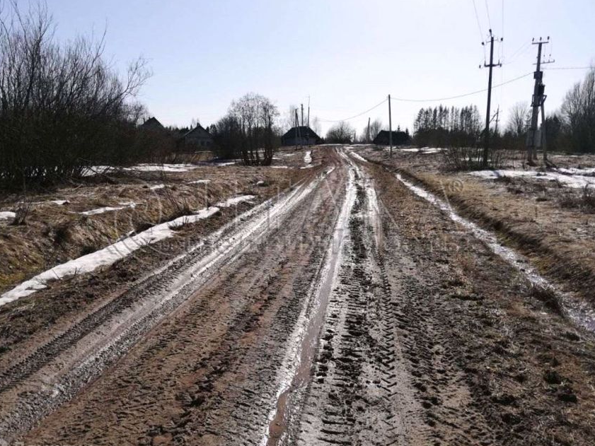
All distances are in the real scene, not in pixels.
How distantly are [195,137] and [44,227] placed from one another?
236 ft

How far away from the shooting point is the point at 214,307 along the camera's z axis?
461cm

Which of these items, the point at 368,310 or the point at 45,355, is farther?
the point at 368,310

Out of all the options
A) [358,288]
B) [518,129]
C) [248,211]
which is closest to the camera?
[358,288]

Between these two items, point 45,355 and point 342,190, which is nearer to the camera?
point 45,355

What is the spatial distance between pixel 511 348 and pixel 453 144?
23.0m

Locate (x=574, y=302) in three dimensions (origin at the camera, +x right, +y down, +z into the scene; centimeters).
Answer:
(345, 99, 495)

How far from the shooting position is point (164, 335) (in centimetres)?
391

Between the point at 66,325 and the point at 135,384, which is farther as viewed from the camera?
the point at 66,325

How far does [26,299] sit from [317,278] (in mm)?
3619

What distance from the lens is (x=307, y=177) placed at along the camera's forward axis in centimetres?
2165

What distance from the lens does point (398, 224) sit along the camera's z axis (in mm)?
9458

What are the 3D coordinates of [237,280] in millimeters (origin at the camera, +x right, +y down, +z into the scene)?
(-835, 797, 5545)

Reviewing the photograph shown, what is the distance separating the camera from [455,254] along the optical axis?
7.01m

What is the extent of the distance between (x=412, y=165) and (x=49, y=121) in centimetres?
2253

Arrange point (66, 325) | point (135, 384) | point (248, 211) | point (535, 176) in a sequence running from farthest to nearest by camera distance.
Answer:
1. point (535, 176)
2. point (248, 211)
3. point (66, 325)
4. point (135, 384)

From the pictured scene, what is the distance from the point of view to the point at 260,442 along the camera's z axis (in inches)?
98.0

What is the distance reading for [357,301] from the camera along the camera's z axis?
15.7 ft

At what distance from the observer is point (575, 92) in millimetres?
69929

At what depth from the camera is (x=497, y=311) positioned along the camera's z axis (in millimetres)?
4526

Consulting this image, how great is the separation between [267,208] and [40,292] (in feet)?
24.2

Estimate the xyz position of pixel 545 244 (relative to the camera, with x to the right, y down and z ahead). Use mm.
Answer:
(4370, 374, 7011)

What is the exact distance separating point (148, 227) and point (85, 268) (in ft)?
9.61
